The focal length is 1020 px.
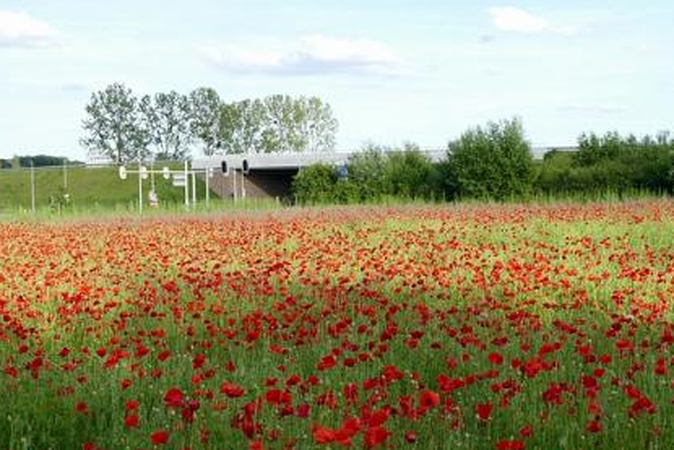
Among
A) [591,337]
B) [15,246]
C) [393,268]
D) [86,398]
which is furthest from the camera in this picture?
[15,246]

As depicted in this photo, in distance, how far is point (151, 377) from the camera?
6371 mm

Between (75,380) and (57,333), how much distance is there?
2.05 m

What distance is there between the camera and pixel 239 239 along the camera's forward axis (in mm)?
18378

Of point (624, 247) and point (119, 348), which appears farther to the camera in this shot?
point (624, 247)

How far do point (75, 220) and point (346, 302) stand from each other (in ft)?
73.0

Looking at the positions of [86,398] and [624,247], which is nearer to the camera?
[86,398]

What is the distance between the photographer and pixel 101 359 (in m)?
7.10

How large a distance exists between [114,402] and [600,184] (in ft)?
112

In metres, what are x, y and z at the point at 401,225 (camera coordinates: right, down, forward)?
(1.38, 0.01, 21.80)

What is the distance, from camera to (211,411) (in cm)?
537

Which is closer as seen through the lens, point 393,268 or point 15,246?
point 393,268

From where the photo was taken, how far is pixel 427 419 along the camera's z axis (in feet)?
17.4

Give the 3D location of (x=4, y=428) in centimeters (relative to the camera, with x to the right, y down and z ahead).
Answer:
(-186, 113, 563)

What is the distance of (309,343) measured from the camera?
7.54 meters

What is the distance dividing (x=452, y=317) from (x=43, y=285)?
17.4ft

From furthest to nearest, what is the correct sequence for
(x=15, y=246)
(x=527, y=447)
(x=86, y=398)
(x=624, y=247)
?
(x=15, y=246), (x=624, y=247), (x=86, y=398), (x=527, y=447)

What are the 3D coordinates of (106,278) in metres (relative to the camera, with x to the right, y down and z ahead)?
(-2.76, 0.64, 12.18)

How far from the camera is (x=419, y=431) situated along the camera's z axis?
515cm

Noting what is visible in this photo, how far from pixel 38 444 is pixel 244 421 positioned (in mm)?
1483

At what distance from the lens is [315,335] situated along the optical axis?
7796 millimetres

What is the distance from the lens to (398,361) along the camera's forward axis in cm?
693

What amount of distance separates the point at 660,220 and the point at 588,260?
7681 millimetres
